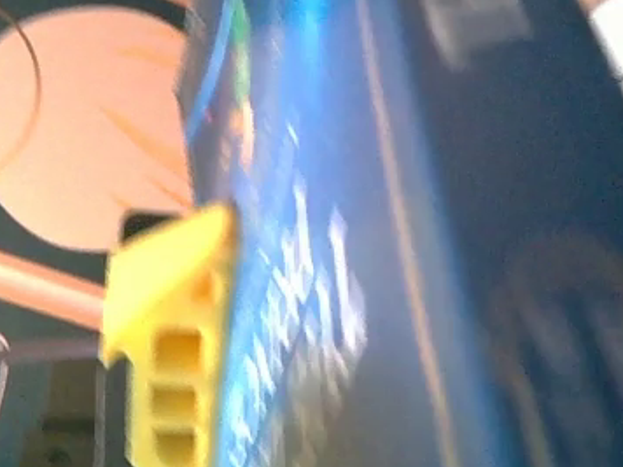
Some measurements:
### I need to know which of the spot at (x=4, y=210) and the spot at (x=161, y=459) is farther from the camera.
The spot at (x=4, y=210).

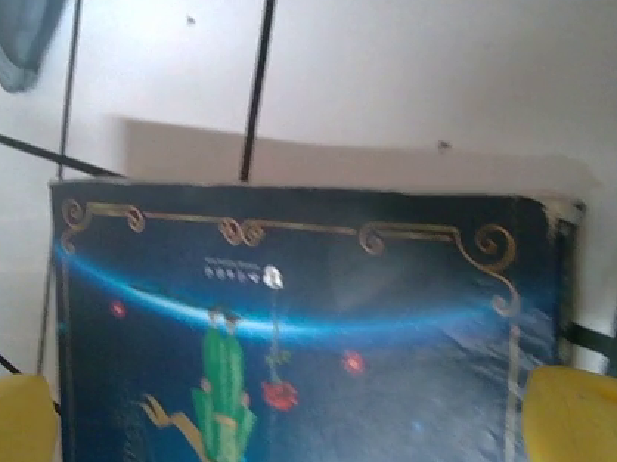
### I need to know which of the spot at (x=40, y=414) and the spot at (x=98, y=458) is farther from the camera.
The spot at (x=98, y=458).

